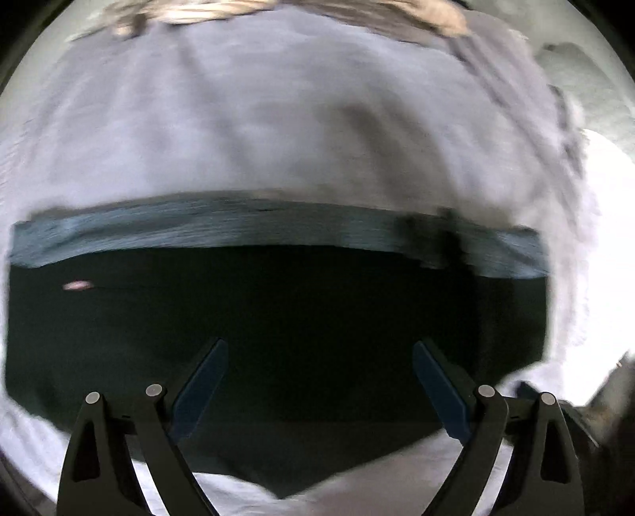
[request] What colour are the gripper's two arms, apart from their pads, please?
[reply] Black or dark grey
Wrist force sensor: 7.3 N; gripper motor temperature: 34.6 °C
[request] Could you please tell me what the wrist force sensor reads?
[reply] 7.3 N
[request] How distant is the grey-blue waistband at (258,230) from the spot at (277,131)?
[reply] Roughly 4 inches.
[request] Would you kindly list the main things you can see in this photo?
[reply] Layered fabrics and two gripper fingers
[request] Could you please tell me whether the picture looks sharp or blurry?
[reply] It looks rather soft and blurry, with little fine detail.
